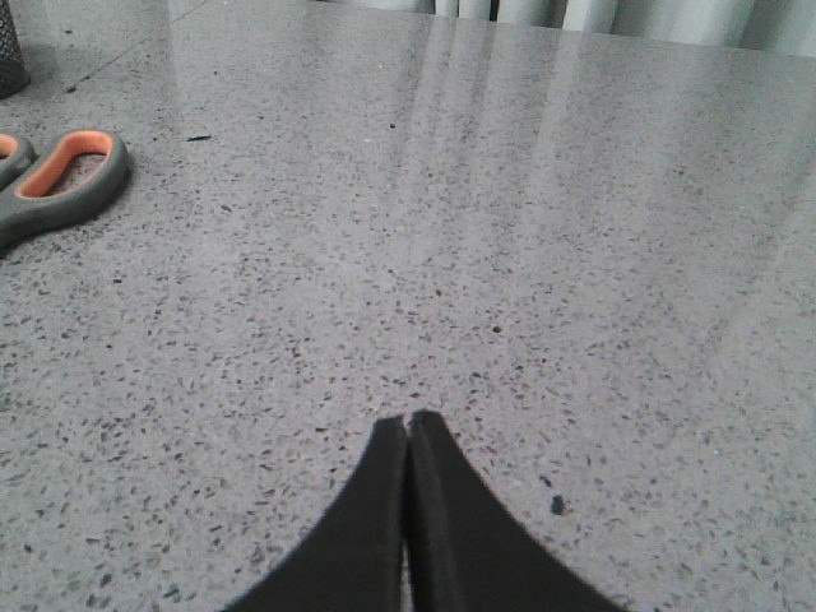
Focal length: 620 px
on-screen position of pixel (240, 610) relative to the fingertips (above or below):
below
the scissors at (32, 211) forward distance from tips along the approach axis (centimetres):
13
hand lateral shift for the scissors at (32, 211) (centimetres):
left 14
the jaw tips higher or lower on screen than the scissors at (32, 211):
lower
